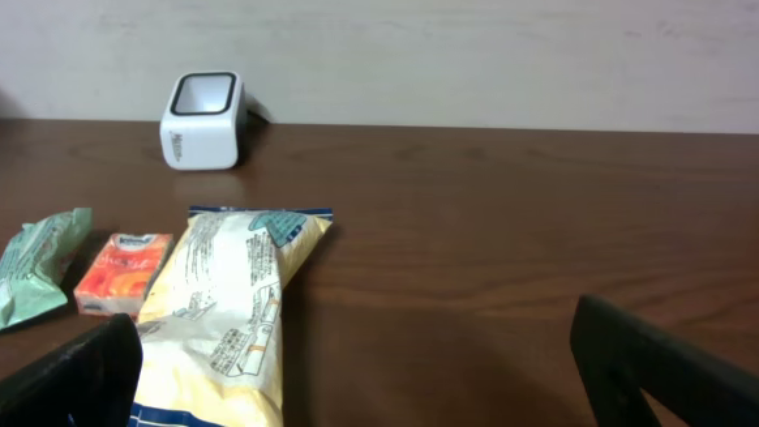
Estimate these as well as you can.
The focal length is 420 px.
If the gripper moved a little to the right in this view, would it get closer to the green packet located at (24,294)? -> no
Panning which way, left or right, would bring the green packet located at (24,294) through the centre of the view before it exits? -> left
